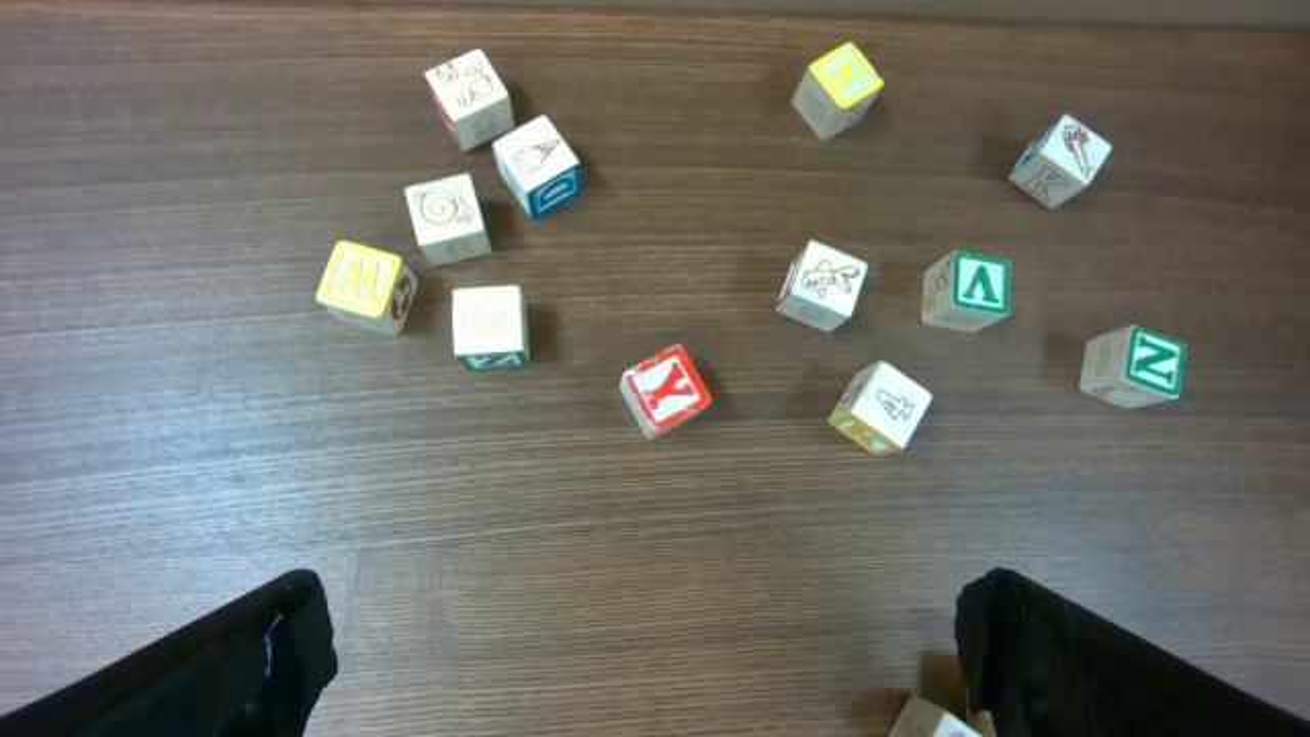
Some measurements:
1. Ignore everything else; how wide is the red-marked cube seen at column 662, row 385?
About 1.3 inches, judging by the image.
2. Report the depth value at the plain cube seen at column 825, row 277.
Roughly 12.2 inches.
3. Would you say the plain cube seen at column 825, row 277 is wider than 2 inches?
no
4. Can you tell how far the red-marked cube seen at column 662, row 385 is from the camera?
Its depth is about 11.5 inches.
